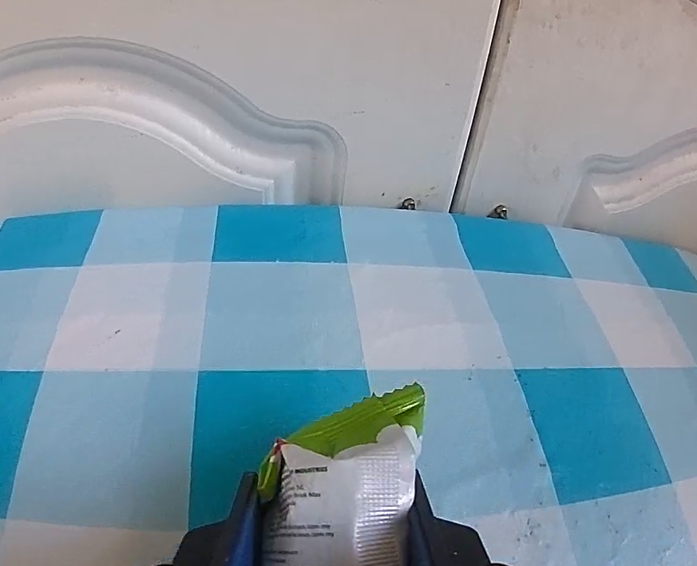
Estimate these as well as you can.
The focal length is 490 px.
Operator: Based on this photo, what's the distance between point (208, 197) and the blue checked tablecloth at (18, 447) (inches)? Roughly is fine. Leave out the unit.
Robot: 6
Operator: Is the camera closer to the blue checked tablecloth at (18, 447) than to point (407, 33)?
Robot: Yep
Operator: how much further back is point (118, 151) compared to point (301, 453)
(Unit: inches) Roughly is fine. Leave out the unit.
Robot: 4
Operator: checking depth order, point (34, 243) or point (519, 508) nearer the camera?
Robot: point (519, 508)
